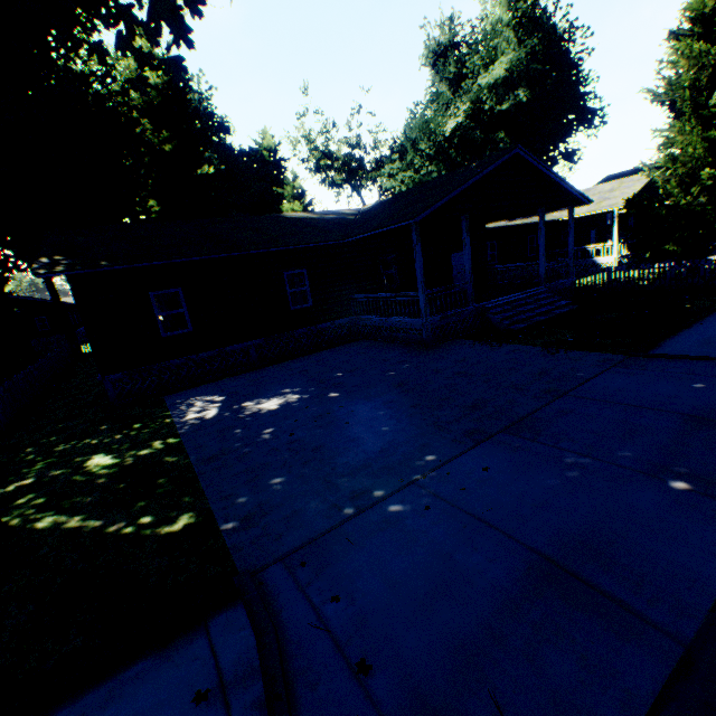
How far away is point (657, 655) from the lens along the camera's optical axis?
2746 millimetres

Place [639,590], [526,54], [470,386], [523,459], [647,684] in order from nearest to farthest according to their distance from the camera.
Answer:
[647,684], [639,590], [523,459], [470,386], [526,54]

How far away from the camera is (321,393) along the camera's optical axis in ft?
33.2

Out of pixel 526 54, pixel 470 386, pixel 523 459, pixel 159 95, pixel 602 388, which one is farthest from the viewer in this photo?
pixel 526 54

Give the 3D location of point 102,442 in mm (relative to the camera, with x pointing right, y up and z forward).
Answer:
(-6505, -2149, 9109)

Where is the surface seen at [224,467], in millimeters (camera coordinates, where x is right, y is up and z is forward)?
(-2547, -2078, 6820)

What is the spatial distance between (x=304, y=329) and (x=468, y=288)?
22.9ft

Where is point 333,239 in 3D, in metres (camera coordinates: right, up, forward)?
(-0.97, 4.78, 14.51)

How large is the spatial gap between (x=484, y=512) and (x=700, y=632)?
2.00 m

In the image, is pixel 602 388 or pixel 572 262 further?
pixel 572 262

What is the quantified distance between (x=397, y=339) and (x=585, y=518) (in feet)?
35.6

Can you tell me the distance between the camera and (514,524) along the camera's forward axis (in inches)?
165

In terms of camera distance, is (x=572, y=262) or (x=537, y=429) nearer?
(x=537, y=429)

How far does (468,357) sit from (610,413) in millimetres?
5069

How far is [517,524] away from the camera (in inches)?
165

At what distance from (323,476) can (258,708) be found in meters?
3.30

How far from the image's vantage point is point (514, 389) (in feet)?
26.9

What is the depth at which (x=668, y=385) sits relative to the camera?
7059 millimetres

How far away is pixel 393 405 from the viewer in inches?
332

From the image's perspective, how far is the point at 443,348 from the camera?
41.9 ft

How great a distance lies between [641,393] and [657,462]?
8.73ft

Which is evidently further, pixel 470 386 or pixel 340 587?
pixel 470 386

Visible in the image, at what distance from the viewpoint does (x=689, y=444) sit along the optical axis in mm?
5113
